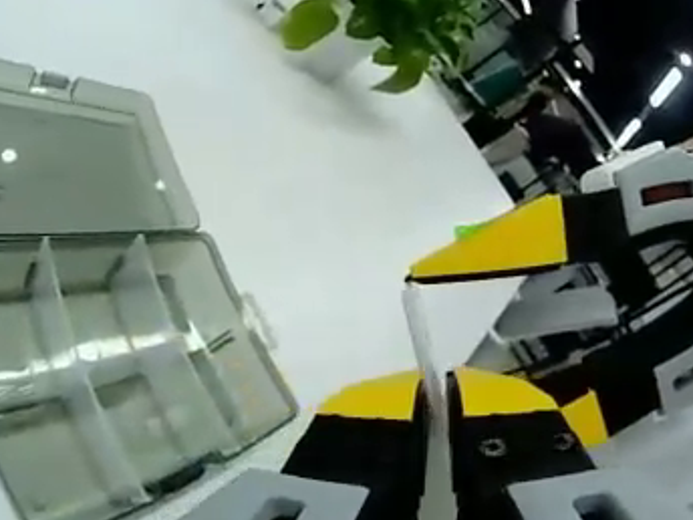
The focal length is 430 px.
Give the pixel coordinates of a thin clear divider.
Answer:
(420,339)

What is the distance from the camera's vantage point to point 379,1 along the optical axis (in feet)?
1.691

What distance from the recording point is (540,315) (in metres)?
1.248

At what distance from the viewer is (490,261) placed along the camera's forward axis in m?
0.113

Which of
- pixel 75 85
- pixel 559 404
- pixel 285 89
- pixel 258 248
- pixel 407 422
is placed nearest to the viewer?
pixel 407 422

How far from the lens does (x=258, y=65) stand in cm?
49.8

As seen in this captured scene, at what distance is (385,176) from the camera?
0.649 meters

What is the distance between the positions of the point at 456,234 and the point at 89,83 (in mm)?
674

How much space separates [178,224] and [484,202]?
1057 millimetres

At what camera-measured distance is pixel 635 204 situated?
0.107m

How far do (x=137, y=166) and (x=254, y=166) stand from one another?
0.511 feet

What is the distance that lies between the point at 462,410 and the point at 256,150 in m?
0.365

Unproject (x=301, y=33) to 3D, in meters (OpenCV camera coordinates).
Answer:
(-0.076, -0.314, 0.539)

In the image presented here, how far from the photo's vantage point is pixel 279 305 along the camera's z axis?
0.323 metres

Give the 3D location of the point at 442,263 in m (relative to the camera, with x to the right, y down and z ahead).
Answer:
(0.027, 0.001, 0.117)

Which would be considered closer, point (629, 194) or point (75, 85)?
point (629, 194)

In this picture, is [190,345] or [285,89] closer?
[190,345]

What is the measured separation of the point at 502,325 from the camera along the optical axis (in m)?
1.263

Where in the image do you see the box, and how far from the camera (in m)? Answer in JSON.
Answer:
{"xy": [194, 375], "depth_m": 0.231}
